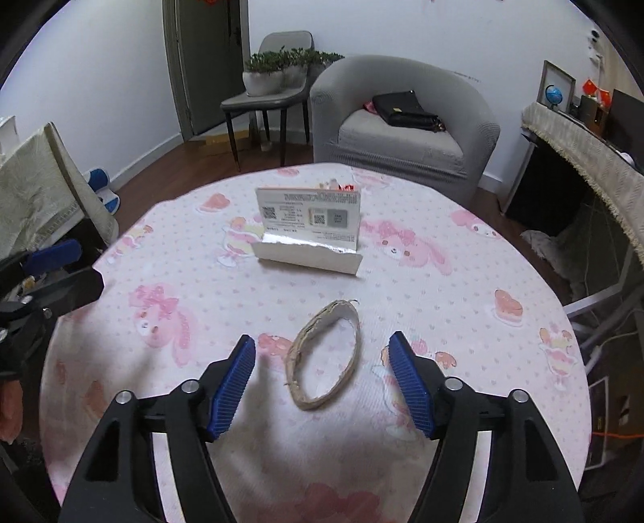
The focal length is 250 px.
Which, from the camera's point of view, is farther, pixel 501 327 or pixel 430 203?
pixel 430 203

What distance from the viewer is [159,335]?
14.0 cm

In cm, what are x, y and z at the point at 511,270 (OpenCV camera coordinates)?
(17.4, -0.1, 17.7)

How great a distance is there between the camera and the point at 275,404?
0.385 feet

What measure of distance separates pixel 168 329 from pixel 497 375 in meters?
0.223

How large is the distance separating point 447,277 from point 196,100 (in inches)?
99.47

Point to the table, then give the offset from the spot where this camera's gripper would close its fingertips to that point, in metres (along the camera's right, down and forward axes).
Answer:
(462, 282), offset (0.108, -0.028, 0.040)

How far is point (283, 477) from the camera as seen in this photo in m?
0.091

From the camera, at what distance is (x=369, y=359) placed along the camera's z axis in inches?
5.30

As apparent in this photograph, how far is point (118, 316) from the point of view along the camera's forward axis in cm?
14.6

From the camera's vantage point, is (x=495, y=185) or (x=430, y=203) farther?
(x=495, y=185)

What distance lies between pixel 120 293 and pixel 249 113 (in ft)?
5.863

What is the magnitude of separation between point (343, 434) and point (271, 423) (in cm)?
3.8

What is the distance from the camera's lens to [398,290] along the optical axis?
0.165m

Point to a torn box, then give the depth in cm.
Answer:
(308, 233), 18.6 cm

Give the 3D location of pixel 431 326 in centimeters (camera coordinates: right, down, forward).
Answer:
(7.1, 3.6, 14.7)

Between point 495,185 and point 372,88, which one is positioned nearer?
point 372,88

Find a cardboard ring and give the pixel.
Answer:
[326, 354]

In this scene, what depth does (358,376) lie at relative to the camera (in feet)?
0.420

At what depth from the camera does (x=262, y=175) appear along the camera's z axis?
262mm
